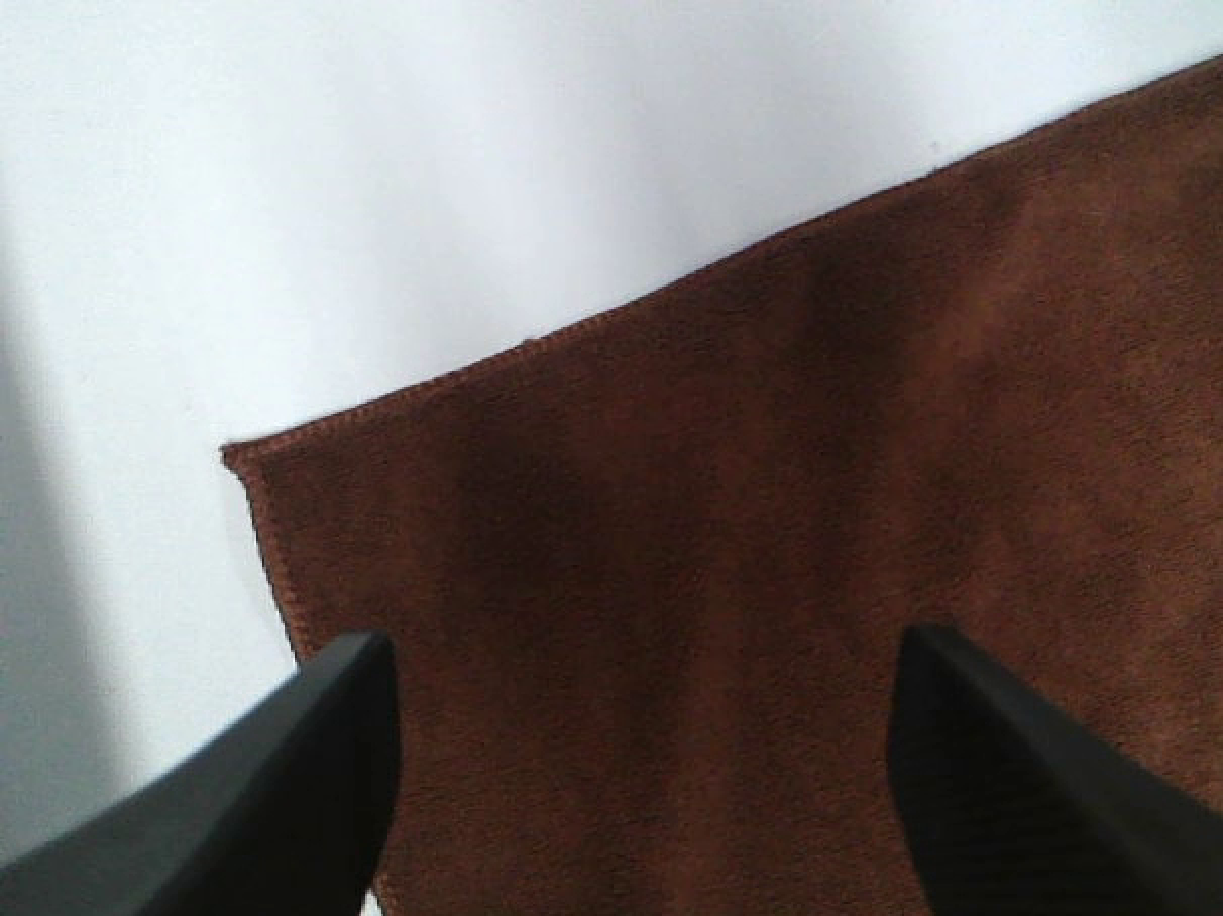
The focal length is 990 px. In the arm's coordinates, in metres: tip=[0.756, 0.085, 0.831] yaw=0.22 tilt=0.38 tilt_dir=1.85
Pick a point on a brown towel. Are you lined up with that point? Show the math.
Brown towel: at (983, 402)
Going straight down, the gripper lands at: (641, 589)
Gap right in the image ≈ 0.075 m
Gap up in the image ≈ 0.043 m
Image right, in the arm's axes = (cos(yaw), sin(yaw)) = (cos(0.22), sin(0.22)) = (0.976, 0.218)
Image up, in the arm's axes = (-sin(yaw), cos(yaw)) = (-0.218, 0.976)
Move = gap right · image right + gap up · image up = 0.075 · (0.976, 0.218) + 0.043 · (-0.218, 0.976) = (0.064, 0.058) m
Goal = tip + move = (0.756, 0.085) + (0.064, 0.058) = (0.820, 0.143) m
Length of the move = √(0.064² + 0.058²) = 0.086 m
Lined up (within 0.02 m)? 0.086 ≥ 0.02, so no
